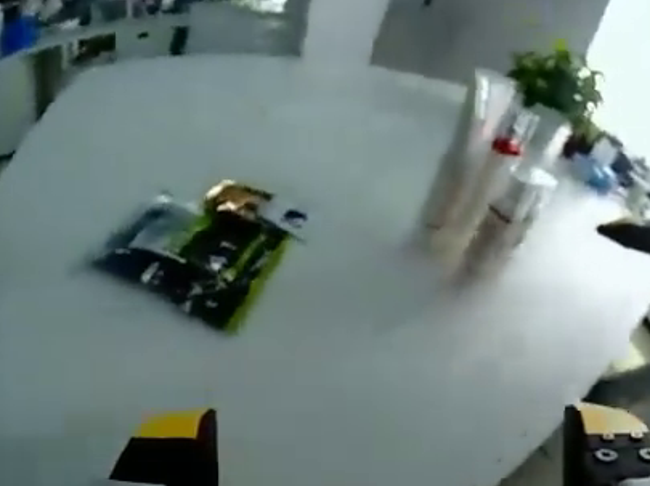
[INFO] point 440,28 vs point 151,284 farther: point 440,28
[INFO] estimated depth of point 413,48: 275.5 centimetres
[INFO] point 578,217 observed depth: 52.5 centimetres
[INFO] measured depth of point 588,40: 151.6 centimetres
